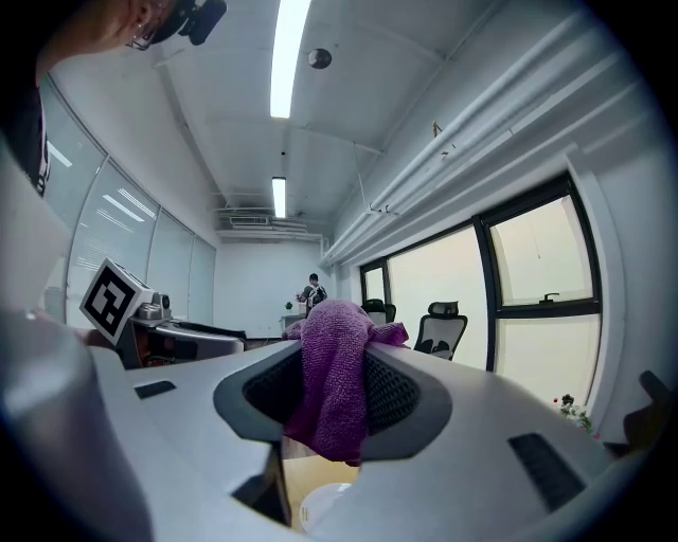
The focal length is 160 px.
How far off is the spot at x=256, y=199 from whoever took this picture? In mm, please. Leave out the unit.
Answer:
3348
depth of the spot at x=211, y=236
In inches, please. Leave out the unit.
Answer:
126.8
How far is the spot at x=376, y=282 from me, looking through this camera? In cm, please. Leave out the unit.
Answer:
309.4
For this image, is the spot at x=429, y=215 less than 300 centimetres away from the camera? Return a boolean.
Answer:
True
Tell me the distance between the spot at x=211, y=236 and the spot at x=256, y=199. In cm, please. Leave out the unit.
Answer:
139.9
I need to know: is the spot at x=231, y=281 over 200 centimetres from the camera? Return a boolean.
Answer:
True
